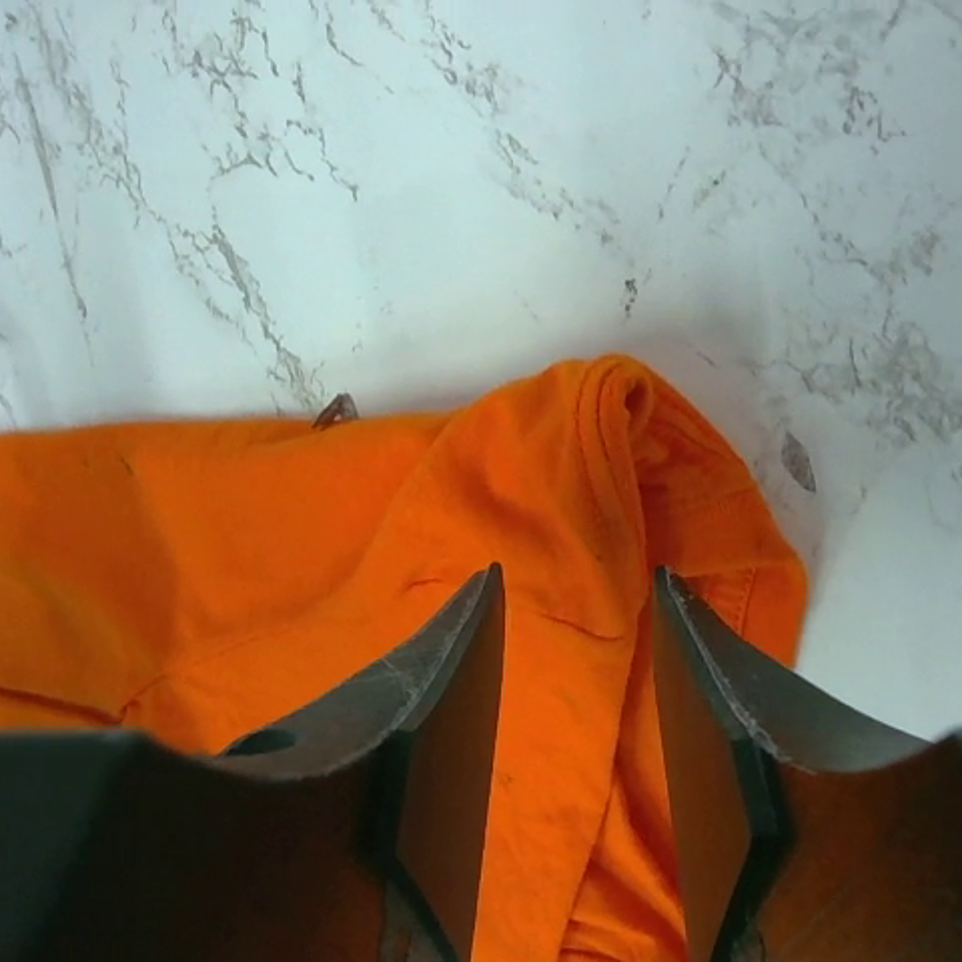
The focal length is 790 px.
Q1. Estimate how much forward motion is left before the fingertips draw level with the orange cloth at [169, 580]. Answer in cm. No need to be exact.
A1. 6 centimeters

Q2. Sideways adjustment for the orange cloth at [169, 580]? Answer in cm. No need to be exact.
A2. 14 centimeters to the left

